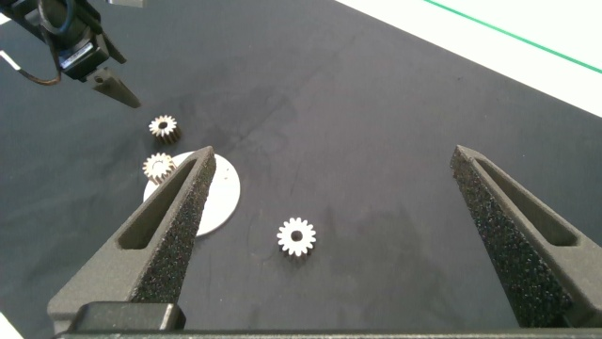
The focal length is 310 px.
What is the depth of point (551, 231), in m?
0.084
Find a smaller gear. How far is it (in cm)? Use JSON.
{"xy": [160, 166], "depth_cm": 43.8}
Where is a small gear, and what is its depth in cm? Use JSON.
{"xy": [295, 235], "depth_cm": 41.9}
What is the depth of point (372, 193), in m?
0.461
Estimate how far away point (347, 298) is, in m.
0.386
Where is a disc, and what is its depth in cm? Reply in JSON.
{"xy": [224, 188], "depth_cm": 45.2}
